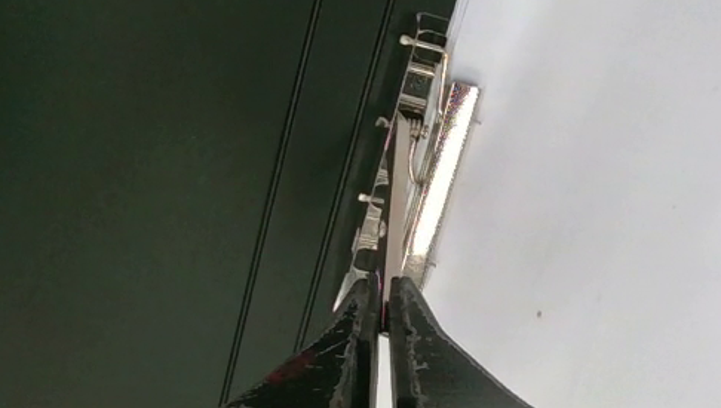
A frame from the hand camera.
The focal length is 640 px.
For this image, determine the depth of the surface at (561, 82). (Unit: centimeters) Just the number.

19.6

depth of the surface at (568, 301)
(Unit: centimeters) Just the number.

22.4

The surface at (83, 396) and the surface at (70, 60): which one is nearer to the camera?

surface at (70, 60)

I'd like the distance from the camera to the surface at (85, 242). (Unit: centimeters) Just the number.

19.8

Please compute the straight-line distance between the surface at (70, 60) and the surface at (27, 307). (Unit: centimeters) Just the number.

7.9

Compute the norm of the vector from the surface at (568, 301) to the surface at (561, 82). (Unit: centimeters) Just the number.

7.9

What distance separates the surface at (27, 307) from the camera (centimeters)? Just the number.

20.3

